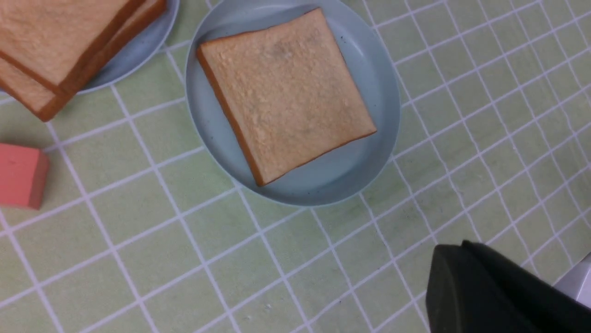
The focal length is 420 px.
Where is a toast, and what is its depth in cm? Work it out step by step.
Position in the image: (288, 95)
Endpoints: (257, 30), (317, 157)
Size in the image = sqrt((317 - 257)^2 + (157 - 30)^2) = 140 px
Actual size: about 10.9 cm
Distance = focal length * actual size / size in the image = 420 * 10.9 / 140 = 32.7 cm
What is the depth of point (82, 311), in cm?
26.9
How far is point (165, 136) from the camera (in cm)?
30.7
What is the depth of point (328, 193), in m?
0.342
